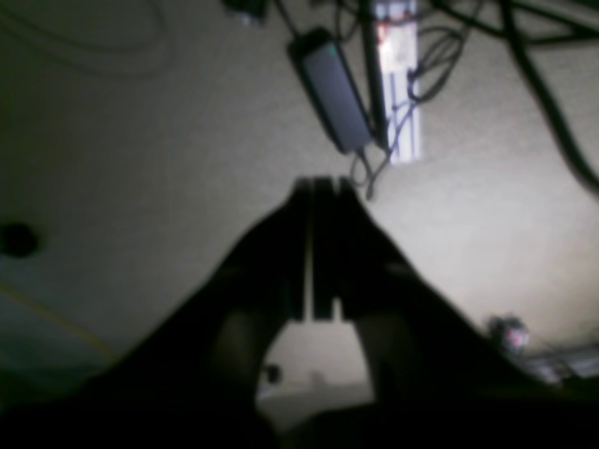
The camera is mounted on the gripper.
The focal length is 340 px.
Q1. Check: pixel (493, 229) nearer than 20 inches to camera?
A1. no

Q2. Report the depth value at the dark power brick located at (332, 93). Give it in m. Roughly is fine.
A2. 0.58 meters

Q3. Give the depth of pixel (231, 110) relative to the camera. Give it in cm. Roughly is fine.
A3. 63 centimeters

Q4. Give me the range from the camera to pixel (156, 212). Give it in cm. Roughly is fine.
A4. 78 centimeters

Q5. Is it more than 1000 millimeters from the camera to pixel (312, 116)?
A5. no

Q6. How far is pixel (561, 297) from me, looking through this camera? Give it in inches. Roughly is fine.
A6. 41 inches

